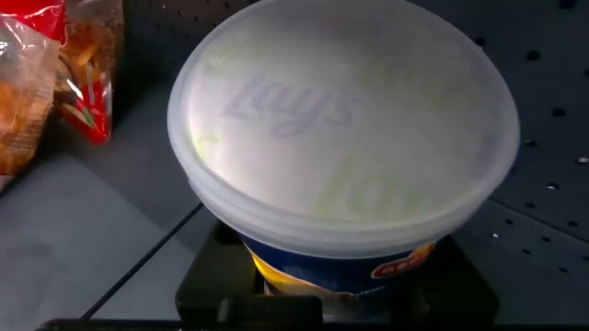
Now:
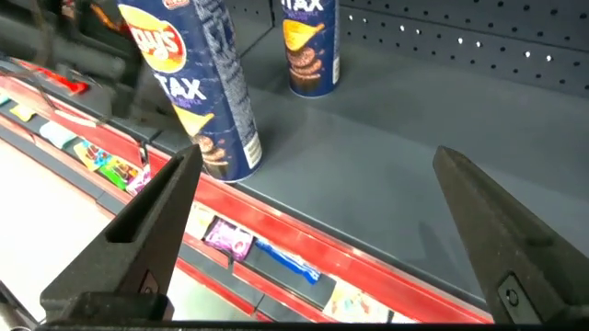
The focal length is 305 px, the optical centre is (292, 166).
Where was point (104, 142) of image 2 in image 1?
out of view
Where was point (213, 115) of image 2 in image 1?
out of view
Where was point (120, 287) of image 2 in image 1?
on the gripper
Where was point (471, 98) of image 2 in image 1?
out of view
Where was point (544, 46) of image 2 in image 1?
out of view
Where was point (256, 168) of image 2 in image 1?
out of view
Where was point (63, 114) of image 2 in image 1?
out of view
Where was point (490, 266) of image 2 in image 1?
on the gripper
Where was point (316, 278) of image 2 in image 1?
out of view
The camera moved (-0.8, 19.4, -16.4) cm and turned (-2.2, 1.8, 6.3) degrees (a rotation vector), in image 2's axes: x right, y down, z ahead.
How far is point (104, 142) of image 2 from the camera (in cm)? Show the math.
Same point in image 1: out of view, so can't triangulate
Depth ≈ 40.8 cm
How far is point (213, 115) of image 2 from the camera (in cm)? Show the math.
Same point in image 1: out of view, so can't triangulate
Depth ≈ 23.4 cm
